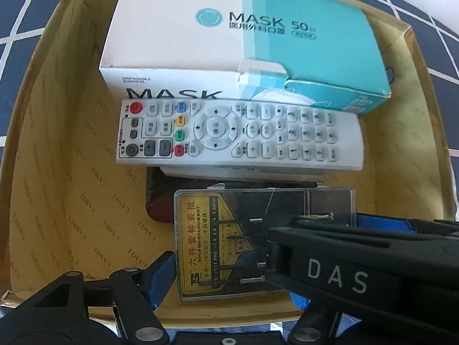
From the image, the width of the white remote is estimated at 45 millimetres.
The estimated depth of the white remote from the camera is 170 millimetres.
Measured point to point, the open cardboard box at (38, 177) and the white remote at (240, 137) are 142 millimetres apart.
